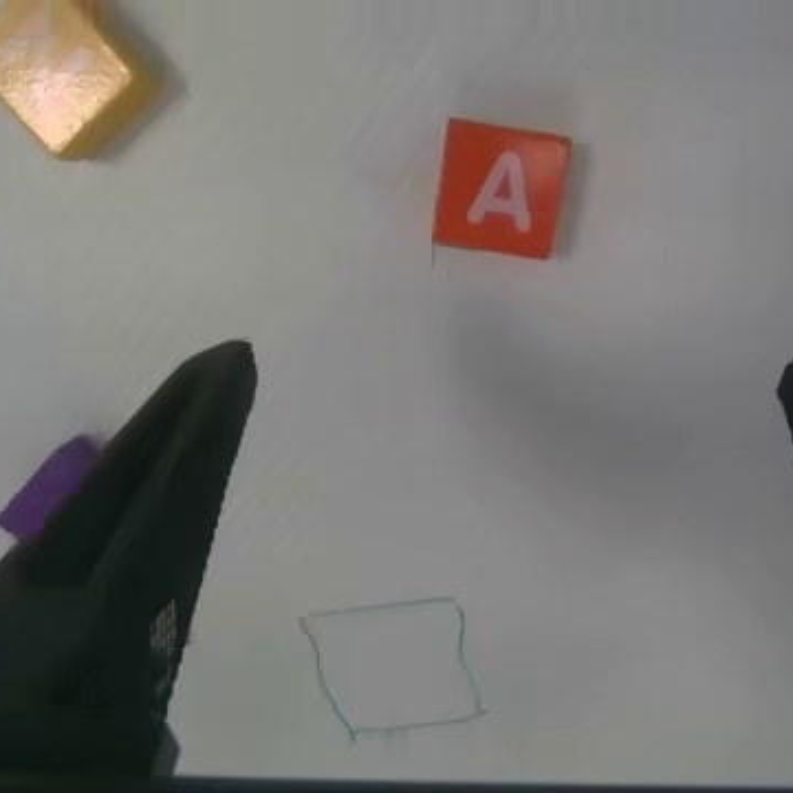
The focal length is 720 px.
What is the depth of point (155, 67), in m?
0.18
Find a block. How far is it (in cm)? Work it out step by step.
Position in the image: (503, 164)
Edges: (441, 180), (563, 199)
Size in the image = √((563 - 441)² + (199 - 180)²) = 123 px
True size ≈ 3.0 cm
Distance from the camera = focal length · true size / size in the image = 720 · 3.0 / 123 = 17.6 cm
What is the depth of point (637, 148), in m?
0.18
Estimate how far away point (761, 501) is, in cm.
21.5
